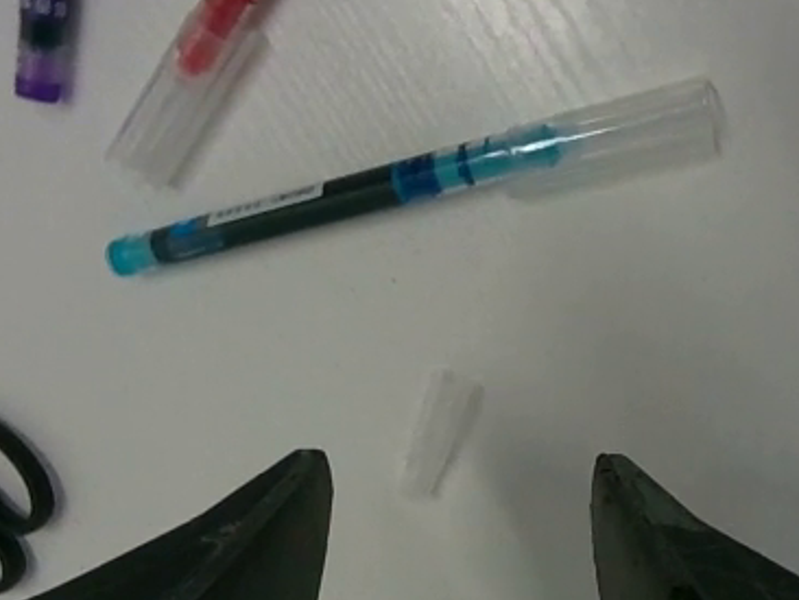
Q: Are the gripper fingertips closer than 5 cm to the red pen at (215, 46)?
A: Nope
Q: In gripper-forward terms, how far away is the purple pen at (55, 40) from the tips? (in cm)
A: 9.6 cm
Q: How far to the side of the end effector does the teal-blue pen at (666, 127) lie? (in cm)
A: Right: 4.1 cm
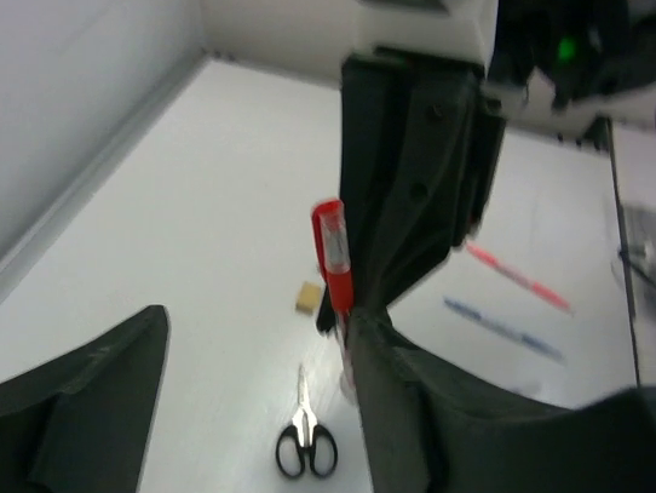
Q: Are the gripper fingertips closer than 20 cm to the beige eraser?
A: Nope
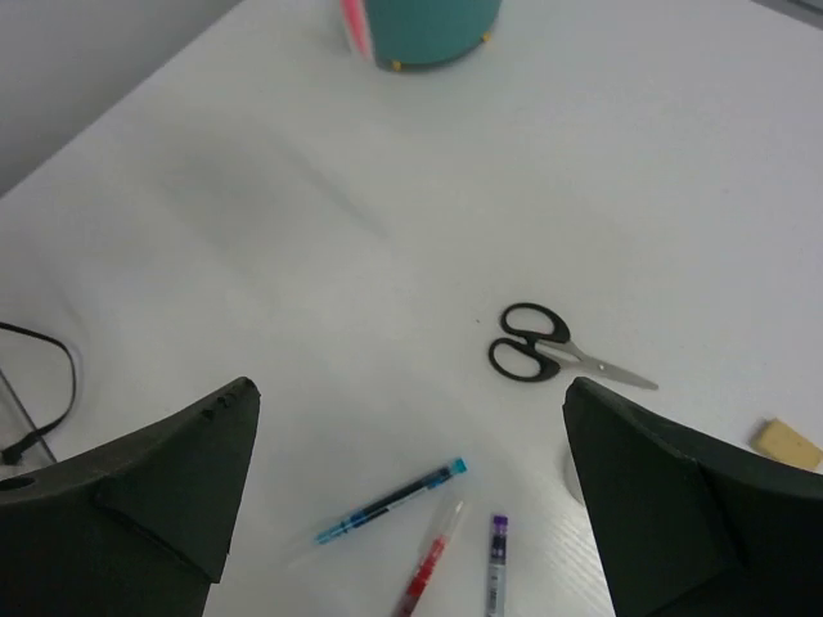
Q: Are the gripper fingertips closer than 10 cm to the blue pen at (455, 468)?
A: Nope
